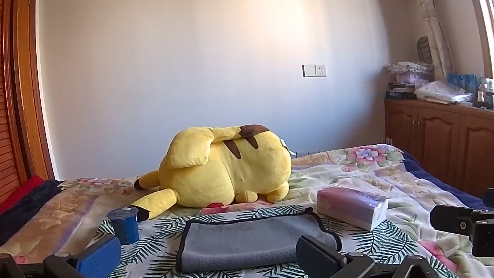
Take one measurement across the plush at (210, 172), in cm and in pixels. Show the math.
True size: about 21.5 cm
Edge pixels: (204, 127), (214, 202)
Apparent size = sqrt((214 - 204)^2 + (202 - 127)^2) = 76 px
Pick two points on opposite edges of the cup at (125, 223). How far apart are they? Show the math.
True size: about 8.1 cm
Edge pixels: (122, 207), (129, 244)
Apparent size = sqrt((129 - 122)^2 + (244 - 207)^2) = 38 px
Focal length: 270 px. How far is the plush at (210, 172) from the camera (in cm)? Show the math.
Distance = focal length * true size / apparent size = 270 * 21.5 / 76 = 76.4 cm
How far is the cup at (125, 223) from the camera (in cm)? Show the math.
Distance = focal length * true size / apparent size = 270 * 8.1 / 38 = 57.6 cm
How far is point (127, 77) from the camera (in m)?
1.66
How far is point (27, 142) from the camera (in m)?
0.81
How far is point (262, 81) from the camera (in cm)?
168.2
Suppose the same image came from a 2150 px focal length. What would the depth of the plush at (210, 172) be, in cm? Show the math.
Distance = focal length * true size / apparent size = 2150 * 21.5 / 76 = 608.2 cm
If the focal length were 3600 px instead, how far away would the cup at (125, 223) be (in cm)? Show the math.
Distance = focal length * true size / apparent size = 3600 * 8.1 / 38 = 767.4 cm
